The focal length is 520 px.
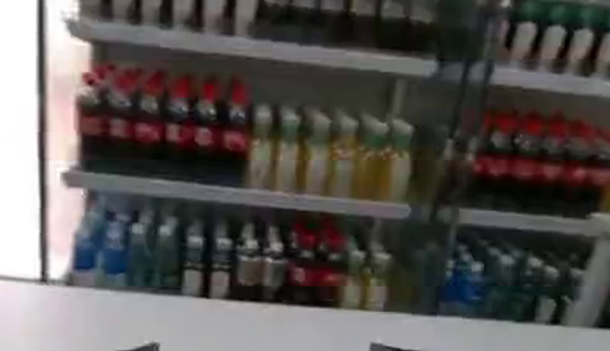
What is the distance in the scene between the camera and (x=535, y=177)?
4.759 feet

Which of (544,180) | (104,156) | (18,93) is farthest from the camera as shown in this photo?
(18,93)

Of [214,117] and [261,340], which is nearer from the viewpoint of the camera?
[261,340]

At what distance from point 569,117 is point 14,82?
187.8cm

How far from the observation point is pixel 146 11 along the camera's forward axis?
1.231m

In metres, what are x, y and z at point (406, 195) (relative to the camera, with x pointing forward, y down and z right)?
(1.403, 0.057, 0.259)

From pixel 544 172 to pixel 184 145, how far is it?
0.936 m

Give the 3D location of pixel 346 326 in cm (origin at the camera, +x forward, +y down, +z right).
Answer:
(55.8, 16.3, 4.4)

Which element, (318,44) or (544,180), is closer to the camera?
(318,44)

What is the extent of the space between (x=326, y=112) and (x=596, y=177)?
28.62 inches

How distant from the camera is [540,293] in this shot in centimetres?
150.8

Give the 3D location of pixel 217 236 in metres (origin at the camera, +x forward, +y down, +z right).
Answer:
(1.397, 0.168, -0.241)

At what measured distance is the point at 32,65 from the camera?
5.870ft

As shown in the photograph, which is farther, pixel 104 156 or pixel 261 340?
pixel 104 156

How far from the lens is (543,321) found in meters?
1.521

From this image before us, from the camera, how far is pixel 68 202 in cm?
154.3

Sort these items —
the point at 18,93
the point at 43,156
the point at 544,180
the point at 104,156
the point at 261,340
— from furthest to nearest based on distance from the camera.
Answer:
the point at 18,93 → the point at 544,180 → the point at 104,156 → the point at 43,156 → the point at 261,340

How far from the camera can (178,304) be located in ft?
1.786

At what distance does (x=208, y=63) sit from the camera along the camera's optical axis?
1.558 meters

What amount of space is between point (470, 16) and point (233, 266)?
821mm

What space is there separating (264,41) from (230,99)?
163 mm

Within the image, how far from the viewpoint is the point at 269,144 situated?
4.330 ft

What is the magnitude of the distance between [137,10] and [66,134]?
0.440 metres
